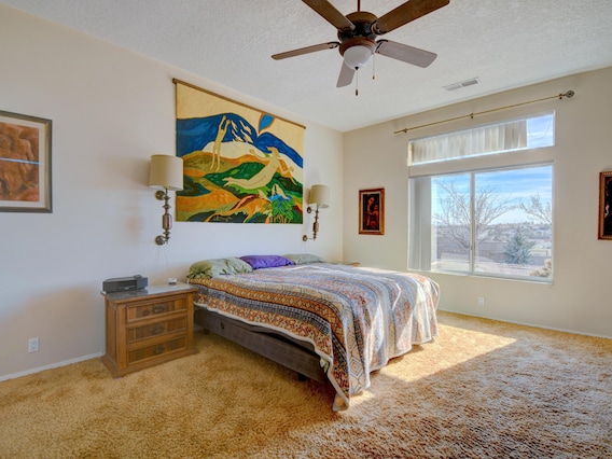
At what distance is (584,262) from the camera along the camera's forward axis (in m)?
3.54

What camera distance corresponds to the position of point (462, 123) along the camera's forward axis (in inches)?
170

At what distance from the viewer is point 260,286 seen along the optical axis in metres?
2.58

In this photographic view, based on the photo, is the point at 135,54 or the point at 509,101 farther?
the point at 509,101

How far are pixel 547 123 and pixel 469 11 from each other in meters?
2.18

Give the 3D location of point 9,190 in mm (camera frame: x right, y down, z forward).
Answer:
(-2393, -316, 2258)

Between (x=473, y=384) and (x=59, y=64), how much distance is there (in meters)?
4.38

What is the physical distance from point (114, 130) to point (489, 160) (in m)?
4.58

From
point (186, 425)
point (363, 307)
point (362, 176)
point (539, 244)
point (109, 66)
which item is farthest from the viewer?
point (362, 176)

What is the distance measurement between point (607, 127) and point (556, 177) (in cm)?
65

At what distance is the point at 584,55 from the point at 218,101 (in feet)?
13.1

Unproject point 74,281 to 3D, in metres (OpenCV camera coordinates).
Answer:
(-2.09, 0.47, 2.56)

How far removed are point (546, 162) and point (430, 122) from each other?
1574 millimetres

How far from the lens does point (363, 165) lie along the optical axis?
17.6 ft

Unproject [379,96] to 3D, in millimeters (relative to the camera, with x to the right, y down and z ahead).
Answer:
(992, -1802, 4031)

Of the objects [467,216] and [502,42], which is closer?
[502,42]

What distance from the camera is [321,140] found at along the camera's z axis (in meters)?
5.23

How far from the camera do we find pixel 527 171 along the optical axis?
394 cm

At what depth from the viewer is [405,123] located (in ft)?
15.9

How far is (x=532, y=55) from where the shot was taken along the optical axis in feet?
10.3

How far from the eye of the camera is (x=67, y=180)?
99.2 inches

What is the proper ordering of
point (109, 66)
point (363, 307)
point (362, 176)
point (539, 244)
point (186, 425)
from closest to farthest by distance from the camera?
point (186, 425) → point (363, 307) → point (109, 66) → point (539, 244) → point (362, 176)
